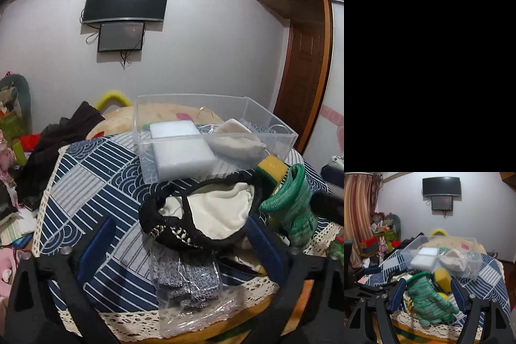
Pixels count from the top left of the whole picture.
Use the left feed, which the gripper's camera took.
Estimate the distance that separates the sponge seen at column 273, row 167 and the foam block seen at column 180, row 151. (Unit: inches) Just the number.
4.4
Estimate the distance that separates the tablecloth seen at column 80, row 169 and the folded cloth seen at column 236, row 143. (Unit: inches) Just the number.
9.2
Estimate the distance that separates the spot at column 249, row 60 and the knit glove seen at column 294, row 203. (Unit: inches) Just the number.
82.4
